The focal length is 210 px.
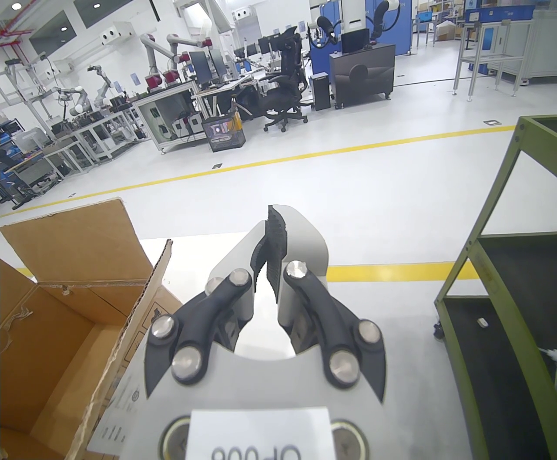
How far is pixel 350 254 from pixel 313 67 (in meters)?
3.537

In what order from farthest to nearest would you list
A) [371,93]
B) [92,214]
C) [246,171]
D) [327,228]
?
1. [371,93]
2. [246,171]
3. [327,228]
4. [92,214]

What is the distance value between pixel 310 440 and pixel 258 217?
5.149 feet

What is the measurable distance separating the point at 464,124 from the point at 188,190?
2.845 metres

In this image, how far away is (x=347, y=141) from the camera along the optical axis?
2.173 m

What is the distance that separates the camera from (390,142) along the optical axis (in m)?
1.931

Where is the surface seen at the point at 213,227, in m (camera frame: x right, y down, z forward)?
(-0.444, 0.028, 1.669)

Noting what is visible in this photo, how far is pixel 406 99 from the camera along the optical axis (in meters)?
2.613

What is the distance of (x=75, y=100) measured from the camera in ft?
14.562

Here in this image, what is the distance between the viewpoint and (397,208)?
51.41 inches

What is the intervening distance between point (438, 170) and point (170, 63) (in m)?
4.201

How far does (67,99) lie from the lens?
4.341 metres

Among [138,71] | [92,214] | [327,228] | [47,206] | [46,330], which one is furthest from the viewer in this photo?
[138,71]

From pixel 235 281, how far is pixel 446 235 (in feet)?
4.560

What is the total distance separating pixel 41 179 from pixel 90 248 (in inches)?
230.26

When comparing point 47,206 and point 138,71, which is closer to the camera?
point 47,206

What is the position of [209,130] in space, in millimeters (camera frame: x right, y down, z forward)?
(-812, -1279, 2850)

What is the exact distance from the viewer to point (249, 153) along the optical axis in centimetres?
261.5

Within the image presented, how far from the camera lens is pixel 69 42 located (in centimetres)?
461.4

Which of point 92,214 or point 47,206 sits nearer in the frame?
point 92,214

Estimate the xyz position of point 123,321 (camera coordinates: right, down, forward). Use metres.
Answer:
(-0.291, 0.195, 0.411)

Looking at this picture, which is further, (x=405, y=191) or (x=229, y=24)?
(x=229, y=24)

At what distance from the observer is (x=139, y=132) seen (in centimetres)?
478.2
